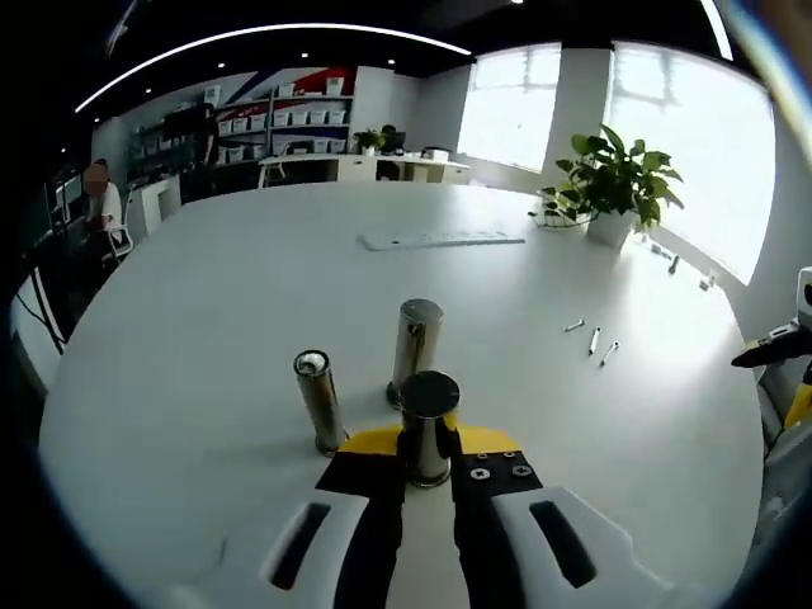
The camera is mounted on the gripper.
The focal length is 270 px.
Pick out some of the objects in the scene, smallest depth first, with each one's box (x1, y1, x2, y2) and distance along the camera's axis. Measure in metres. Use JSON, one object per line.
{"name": "green potted plant", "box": [542, 124, 684, 249], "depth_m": 0.536}
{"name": "white plant pot", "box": [587, 213, 634, 250], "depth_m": 0.610}
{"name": "white desk", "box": [259, 154, 471, 188], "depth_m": 2.331}
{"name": "green potted plant", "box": [354, 129, 386, 156], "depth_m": 2.657}
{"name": "white storage bin", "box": [232, 117, 249, 133], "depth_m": 3.068}
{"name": "white storage bin", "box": [273, 110, 291, 126], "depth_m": 3.317}
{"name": "white storage bin", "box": [291, 110, 310, 126], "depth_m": 3.482}
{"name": "white storage bin", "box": [330, 140, 346, 154], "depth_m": 4.147}

